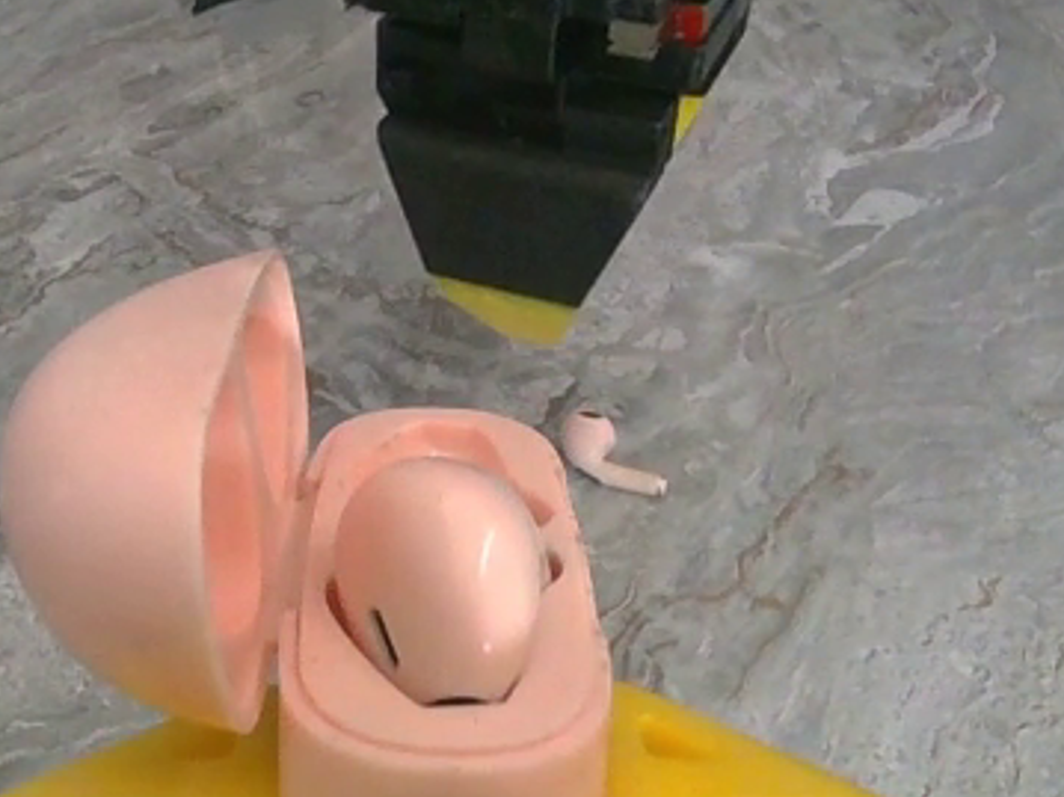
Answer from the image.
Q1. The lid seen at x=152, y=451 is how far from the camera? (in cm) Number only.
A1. 6.4

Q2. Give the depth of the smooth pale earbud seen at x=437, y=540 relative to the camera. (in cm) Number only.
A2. 6.6

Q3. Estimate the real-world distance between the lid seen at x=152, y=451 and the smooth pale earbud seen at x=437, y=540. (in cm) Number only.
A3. 1.7

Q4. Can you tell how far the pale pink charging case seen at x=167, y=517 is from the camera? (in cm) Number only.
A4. 6.1

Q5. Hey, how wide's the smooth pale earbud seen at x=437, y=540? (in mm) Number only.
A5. 13

